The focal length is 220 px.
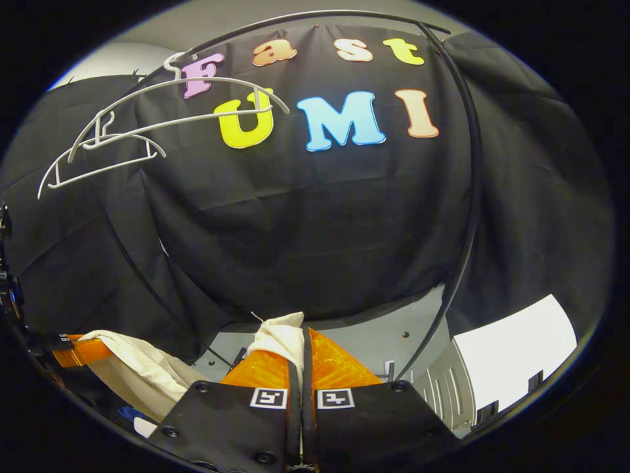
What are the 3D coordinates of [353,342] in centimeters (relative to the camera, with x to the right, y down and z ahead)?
(24.5, 72.6, 110.5)

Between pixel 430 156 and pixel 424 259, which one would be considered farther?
pixel 424 259

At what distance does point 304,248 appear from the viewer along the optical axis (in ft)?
3.26

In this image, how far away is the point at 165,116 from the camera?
0.70 m

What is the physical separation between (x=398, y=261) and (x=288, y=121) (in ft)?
3.10

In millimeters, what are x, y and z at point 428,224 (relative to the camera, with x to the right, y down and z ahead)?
(596, -74, 973)

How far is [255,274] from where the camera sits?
3.442ft

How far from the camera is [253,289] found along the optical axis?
3.569 feet

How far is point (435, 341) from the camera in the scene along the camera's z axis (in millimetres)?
912

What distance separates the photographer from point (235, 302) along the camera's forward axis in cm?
113.2

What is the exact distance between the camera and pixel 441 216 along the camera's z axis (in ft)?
3.07

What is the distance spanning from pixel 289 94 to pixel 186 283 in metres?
1.25

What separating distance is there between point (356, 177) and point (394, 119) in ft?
1.20

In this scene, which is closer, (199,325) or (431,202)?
(431,202)

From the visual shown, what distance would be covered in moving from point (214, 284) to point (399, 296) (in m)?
1.13

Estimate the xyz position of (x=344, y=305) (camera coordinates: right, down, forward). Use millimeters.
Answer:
(186, 473, 1193)

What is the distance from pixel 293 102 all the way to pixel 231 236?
765 mm

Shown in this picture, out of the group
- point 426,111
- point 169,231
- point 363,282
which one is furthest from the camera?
point 363,282

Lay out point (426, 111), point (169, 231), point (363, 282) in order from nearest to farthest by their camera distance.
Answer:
point (426, 111)
point (169, 231)
point (363, 282)

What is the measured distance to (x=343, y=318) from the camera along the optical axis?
4.230 feet

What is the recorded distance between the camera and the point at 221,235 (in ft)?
3.12

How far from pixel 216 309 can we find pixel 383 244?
109.9 centimetres
